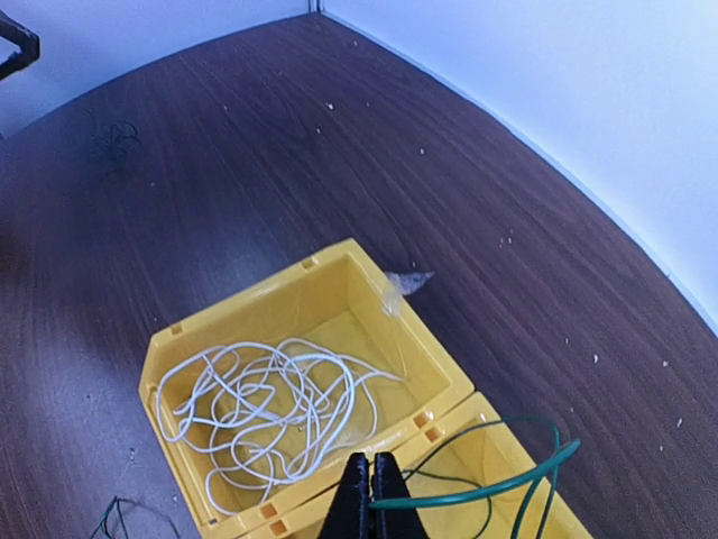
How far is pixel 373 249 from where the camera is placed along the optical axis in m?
0.333

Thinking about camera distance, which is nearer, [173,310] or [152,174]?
[173,310]

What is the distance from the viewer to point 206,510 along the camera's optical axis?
0.573 feet

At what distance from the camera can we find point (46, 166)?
1.303 feet

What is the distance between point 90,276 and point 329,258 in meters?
0.258

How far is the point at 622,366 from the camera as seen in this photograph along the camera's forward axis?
0.274m

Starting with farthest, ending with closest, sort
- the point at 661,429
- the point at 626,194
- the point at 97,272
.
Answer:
the point at 626,194
the point at 97,272
the point at 661,429

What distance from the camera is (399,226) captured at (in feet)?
1.144

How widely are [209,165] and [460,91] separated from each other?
370 mm

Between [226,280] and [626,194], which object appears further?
[626,194]

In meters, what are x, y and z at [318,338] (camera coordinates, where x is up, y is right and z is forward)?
(-0.053, -0.035, 0.281)

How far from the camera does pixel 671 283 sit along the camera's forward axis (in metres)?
0.324

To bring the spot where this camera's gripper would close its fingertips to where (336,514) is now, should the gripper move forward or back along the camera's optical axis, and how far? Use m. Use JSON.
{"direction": "back", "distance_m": 0.029}

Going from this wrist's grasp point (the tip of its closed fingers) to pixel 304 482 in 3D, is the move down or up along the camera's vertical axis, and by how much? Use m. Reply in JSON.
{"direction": "down", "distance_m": 0.047}

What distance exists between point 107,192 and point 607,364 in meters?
0.545

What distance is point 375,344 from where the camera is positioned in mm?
279

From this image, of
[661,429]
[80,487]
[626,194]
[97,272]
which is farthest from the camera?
[626,194]

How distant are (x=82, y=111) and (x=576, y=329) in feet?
2.435

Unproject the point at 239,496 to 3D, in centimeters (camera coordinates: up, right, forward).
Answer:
(-15.1, -8.2, 21.0)

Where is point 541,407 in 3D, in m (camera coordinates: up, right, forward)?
(-0.107, 0.136, 0.258)

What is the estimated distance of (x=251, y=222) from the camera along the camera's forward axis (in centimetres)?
34.6

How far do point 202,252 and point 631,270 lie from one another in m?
0.428

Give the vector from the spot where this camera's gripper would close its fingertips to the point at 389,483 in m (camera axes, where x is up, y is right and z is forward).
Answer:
(0.008, 0.004, -0.018)

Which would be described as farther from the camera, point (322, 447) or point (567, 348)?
point (567, 348)

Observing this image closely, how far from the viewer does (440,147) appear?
1.368 feet

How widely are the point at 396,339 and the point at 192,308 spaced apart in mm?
174

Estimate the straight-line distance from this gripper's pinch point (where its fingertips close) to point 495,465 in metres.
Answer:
0.129
